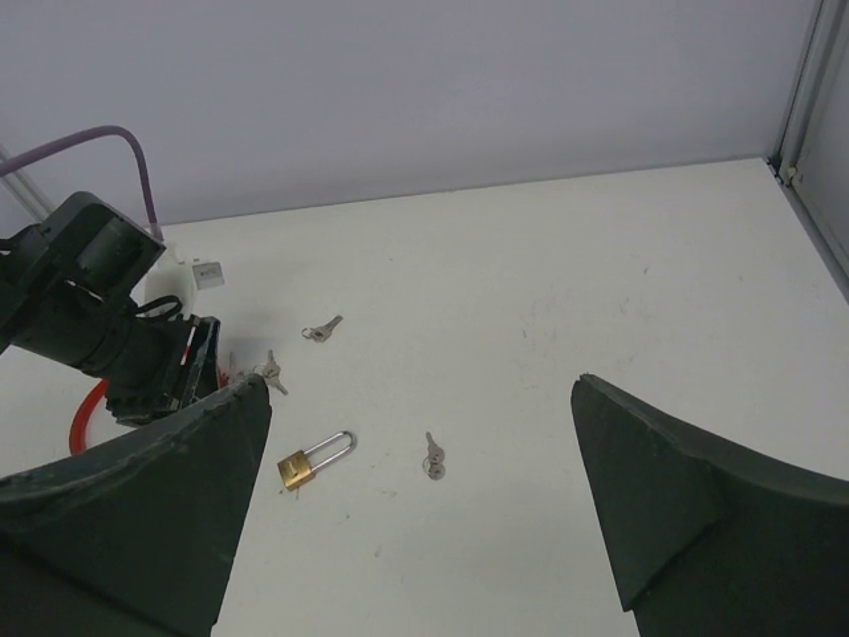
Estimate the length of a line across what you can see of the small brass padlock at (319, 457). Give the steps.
True size ≈ 7.3 cm
Endpoints: (282, 478), (355, 438)
Size in the image = √((355 − 282)² + (478 − 438)²) = 83 px
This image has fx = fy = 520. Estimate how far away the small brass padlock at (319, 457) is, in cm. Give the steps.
Depth = focal length × true size ÷ size in the image = 520 × 7.3 ÷ 83 = 45.7 cm
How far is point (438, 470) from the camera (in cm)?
43.6
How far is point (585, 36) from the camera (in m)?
0.600
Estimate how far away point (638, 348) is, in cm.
47.5
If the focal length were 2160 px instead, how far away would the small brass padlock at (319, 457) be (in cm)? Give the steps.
Depth = focal length × true size ÷ size in the image = 2160 × 7.3 ÷ 83 = 190.0 cm
